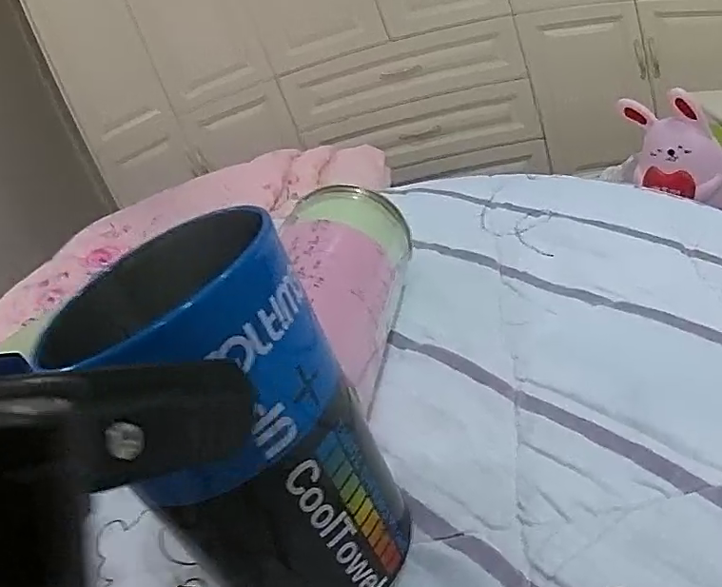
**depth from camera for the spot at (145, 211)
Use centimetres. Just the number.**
151.6

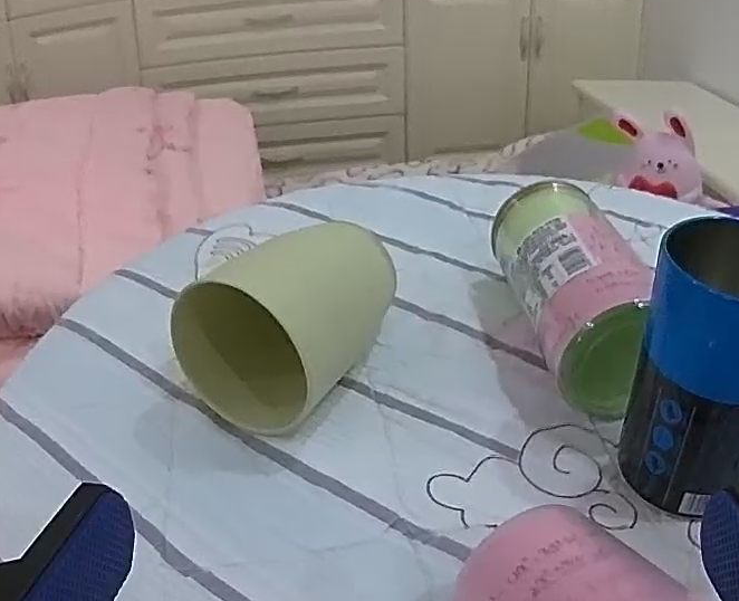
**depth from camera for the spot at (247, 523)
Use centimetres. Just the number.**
26.8

